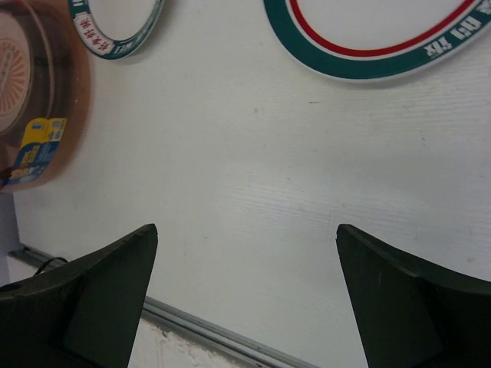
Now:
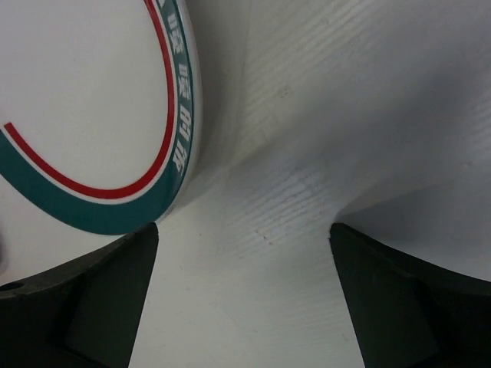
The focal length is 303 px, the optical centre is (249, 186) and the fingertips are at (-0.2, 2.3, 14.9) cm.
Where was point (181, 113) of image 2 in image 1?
[465, 21]
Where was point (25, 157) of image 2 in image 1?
out of view
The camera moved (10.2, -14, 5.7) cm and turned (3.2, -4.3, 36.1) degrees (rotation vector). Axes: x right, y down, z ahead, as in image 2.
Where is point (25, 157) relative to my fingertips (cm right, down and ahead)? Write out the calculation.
Match in image 1: out of view, so can't triangulate
Depth by eye ≈ 22.3 cm
Right of the camera ≈ -16.7 cm
Down from the camera ≈ -2.1 cm
From the fingertips = (right, down, depth) - fingertips = (-16.7, -2.1, 22.3) - (-0.2, 2.3, 14.9) = (-16.5, -4.4, 7.4) cm
Between the fingers? no
